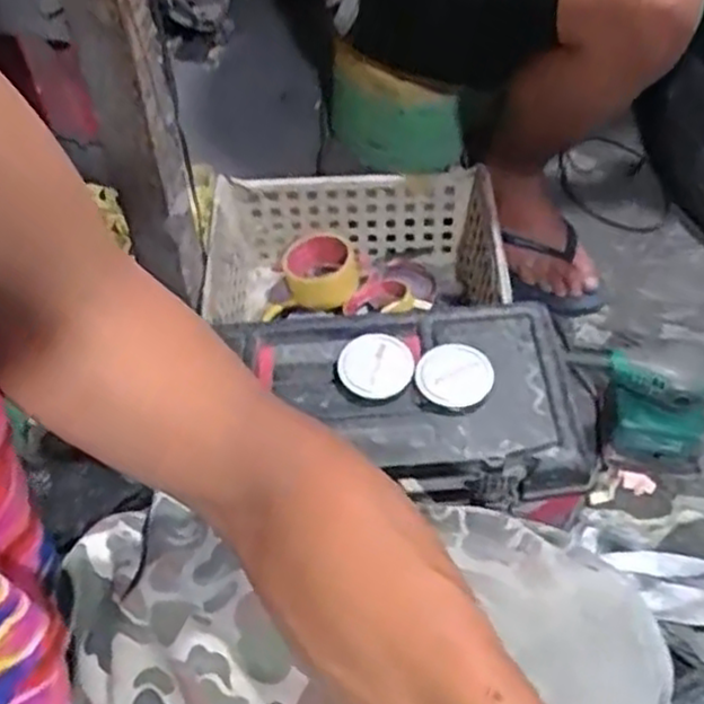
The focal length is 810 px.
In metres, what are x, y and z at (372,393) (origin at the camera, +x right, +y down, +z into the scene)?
(0.018, 0.037, 0.722)

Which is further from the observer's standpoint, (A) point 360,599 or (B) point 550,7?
(B) point 550,7

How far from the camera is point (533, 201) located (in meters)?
1.061

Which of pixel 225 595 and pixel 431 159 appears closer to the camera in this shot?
pixel 225 595

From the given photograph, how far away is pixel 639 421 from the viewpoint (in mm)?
879

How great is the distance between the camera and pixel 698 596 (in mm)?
804

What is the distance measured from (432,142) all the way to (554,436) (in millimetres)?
628

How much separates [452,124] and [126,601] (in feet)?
3.043

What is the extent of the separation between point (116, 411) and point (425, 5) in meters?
0.738

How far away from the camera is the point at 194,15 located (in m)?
1.291

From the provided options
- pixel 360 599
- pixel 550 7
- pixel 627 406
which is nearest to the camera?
pixel 360 599

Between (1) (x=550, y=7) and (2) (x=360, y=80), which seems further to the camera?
(2) (x=360, y=80)

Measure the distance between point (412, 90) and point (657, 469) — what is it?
608 mm

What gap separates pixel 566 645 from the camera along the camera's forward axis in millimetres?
372

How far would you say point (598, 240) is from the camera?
1173mm

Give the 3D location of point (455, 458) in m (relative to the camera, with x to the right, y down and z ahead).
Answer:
(0.088, 0.091, 0.700)

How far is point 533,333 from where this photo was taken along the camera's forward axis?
2.515 feet

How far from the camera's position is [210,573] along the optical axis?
42.6cm

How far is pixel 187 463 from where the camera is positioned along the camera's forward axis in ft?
1.102

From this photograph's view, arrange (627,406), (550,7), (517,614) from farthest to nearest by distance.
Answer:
1. (627,406)
2. (550,7)
3. (517,614)

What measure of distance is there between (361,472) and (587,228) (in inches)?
36.15

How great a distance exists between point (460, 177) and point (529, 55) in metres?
0.188

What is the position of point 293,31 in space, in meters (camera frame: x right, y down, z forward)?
(-0.110, -0.607, 1.535)
